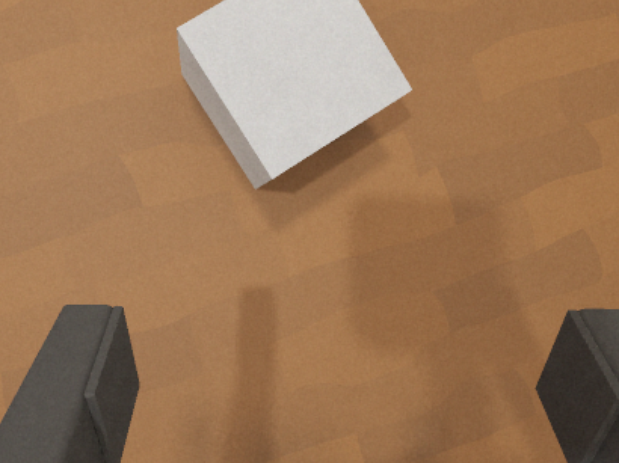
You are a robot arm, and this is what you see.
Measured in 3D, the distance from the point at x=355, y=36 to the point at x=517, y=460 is twenty centimetres.
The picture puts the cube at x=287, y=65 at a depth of nineteen centimetres.
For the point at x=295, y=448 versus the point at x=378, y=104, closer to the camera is the point at x=378, y=104.
